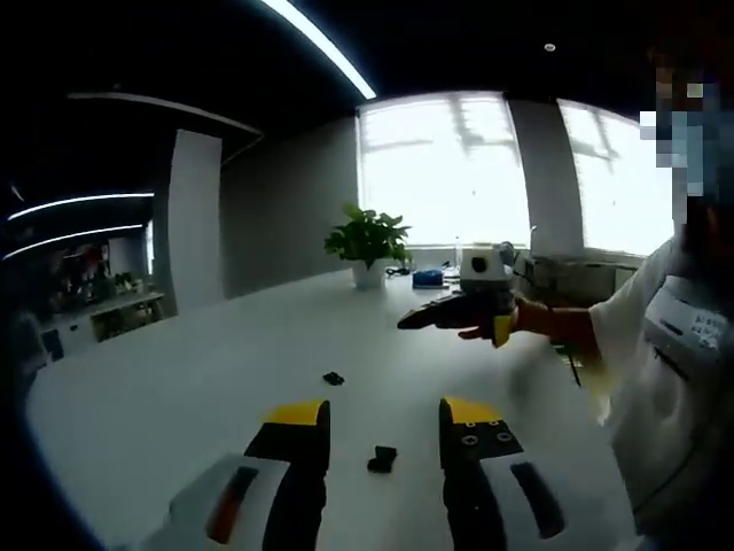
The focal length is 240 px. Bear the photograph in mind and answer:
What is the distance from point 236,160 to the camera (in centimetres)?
286.9

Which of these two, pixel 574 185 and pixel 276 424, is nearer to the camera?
pixel 276 424

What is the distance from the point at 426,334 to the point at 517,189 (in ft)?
7.14

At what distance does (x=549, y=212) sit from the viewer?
1825 millimetres

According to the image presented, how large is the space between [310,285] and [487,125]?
2.28m

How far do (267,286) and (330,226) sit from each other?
1.25m

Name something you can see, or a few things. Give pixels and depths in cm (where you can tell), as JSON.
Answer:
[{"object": "potted plant", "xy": [368, 242], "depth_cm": 97.7}, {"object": "white table", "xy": [173, 402]}, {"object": "white shirt", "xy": [651, 404]}]

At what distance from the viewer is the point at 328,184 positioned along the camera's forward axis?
2.49 meters

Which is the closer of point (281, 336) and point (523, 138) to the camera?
point (281, 336)

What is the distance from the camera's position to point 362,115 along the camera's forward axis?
2280 millimetres

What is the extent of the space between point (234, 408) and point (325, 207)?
2.56 metres

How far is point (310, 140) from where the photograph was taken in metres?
2.45

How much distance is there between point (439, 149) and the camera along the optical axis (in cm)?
211.2

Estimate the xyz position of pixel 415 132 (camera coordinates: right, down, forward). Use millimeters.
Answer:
(401, -1632, 2147)

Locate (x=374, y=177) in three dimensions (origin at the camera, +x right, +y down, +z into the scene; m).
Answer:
(-0.031, -1.187, 2.405)

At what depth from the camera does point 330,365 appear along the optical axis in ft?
1.27

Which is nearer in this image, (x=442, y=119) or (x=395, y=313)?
(x=395, y=313)

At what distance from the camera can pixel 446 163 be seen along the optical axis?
212.1 centimetres
